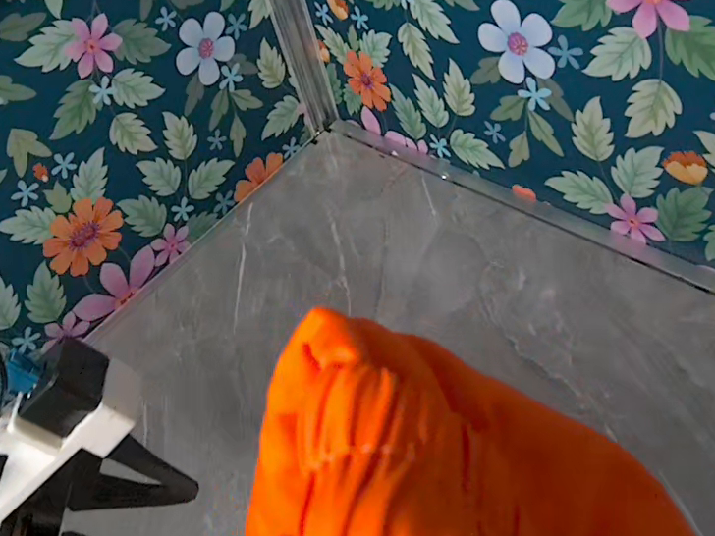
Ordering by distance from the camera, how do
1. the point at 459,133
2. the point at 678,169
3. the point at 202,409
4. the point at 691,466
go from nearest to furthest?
the point at 691,466 → the point at 678,169 → the point at 202,409 → the point at 459,133

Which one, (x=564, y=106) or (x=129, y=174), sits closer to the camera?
(x=564, y=106)

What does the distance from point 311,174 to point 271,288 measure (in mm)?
188

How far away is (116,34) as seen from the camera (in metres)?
0.740

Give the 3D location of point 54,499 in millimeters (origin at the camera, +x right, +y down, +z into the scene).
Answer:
(-152, 108, 334)

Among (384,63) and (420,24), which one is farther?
(384,63)

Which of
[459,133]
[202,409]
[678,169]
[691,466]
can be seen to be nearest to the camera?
[691,466]

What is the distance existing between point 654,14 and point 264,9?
1.693 ft

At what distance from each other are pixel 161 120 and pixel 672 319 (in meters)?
0.619

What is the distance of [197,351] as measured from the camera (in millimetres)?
745

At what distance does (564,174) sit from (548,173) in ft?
0.071

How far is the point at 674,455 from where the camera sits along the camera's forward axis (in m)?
0.559

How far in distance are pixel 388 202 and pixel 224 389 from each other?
292 millimetres

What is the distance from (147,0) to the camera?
0.751m

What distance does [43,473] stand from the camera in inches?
12.17

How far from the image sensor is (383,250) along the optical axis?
77.4 centimetres

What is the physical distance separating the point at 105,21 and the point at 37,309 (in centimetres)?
34.8

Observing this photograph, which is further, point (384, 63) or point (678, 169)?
point (384, 63)

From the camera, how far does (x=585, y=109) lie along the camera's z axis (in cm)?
65.4

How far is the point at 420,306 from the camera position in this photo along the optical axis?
2.330ft

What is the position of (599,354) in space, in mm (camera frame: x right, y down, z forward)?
(219, 70, 629)

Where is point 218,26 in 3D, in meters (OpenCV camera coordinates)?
(-0.182, -0.302, 0.833)

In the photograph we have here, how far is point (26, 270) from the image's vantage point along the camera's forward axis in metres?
0.781
